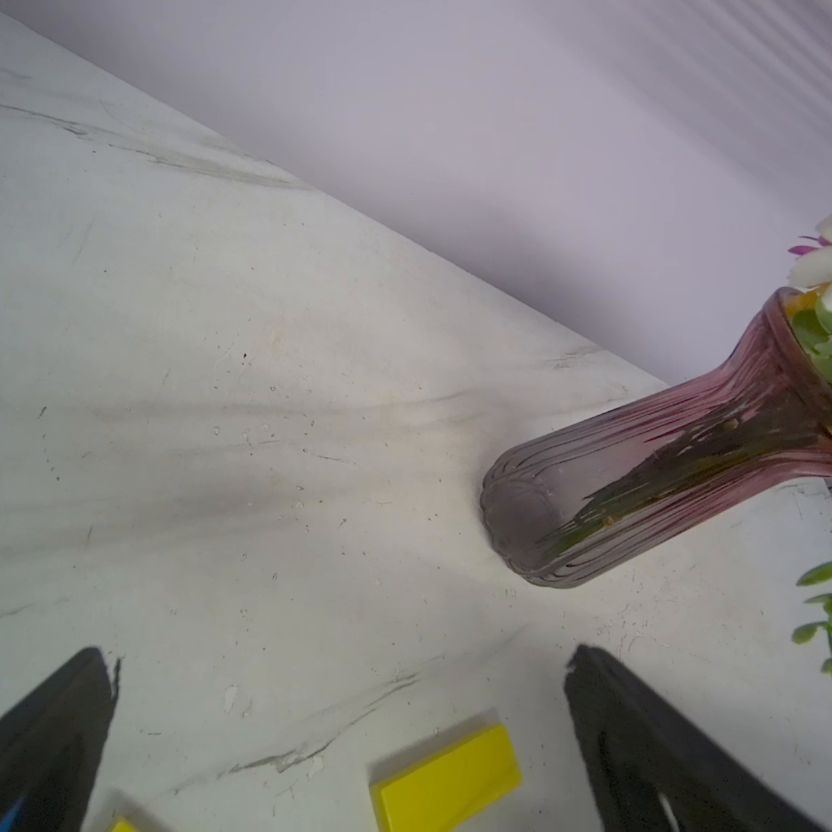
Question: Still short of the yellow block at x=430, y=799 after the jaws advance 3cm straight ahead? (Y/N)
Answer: Y

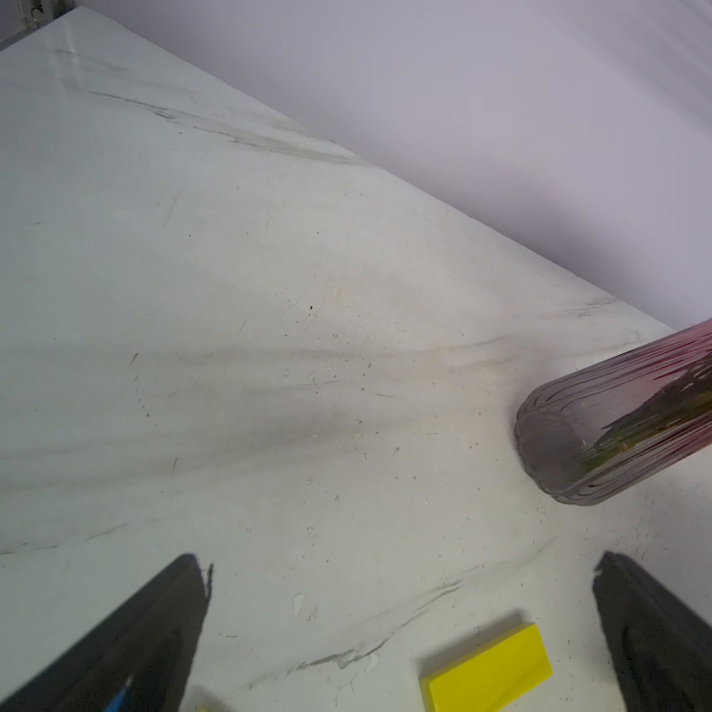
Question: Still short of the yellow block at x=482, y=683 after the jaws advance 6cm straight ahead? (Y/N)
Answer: Y

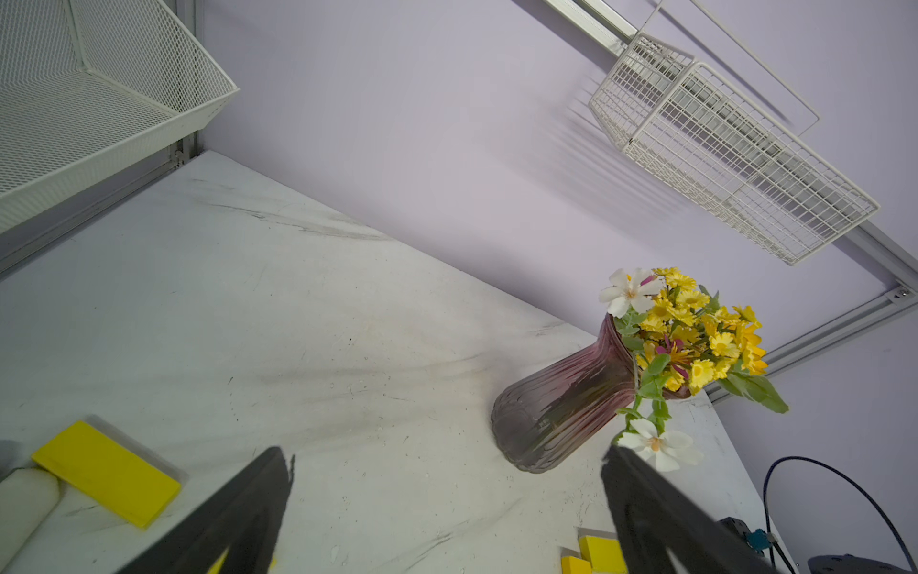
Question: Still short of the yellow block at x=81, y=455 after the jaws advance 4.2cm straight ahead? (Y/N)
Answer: Y

